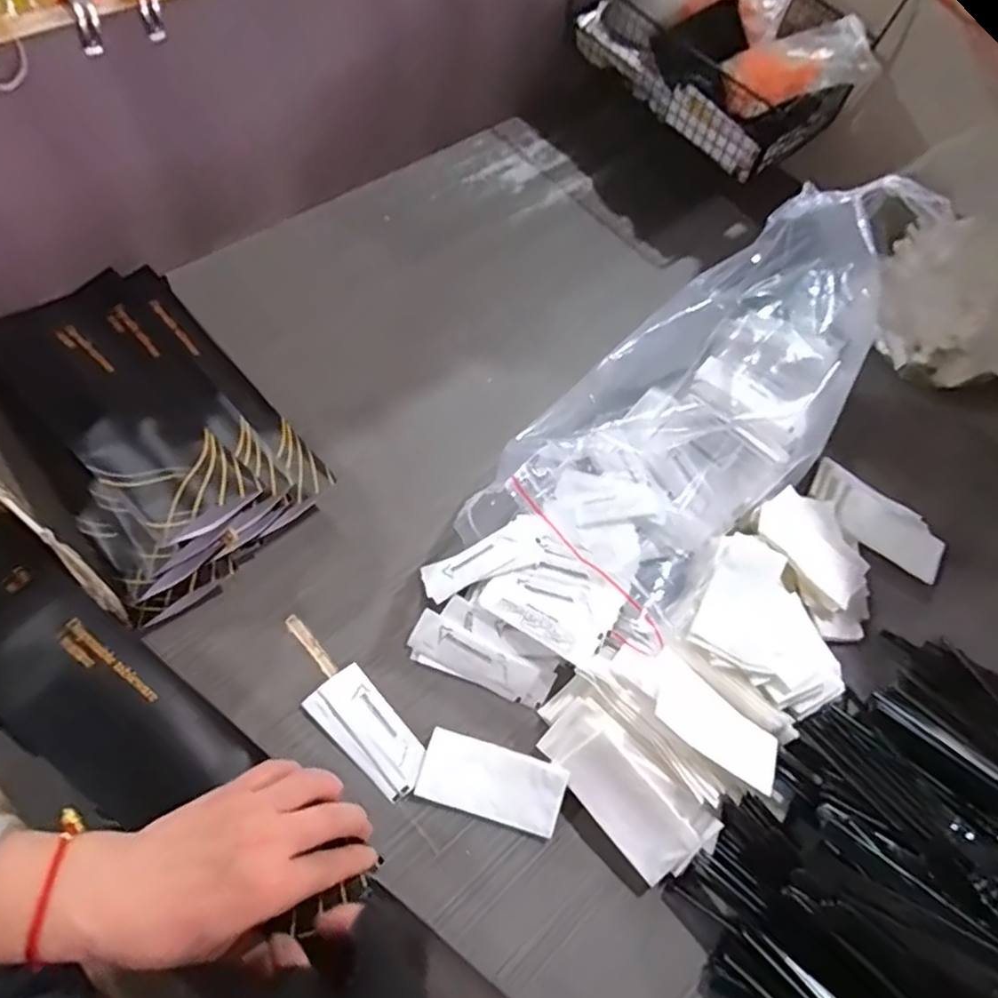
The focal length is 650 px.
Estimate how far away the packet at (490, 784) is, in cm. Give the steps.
Edges: (423, 760), (562, 805)
Physical span ≈ 10.0 cm
Span in the image = √((562 − 423)² + (805 − 760)²) = 146 px
Distance = focal length × physical span ÷ span in the image = 650 × 10.0 ÷ 146 = 44.5 cm
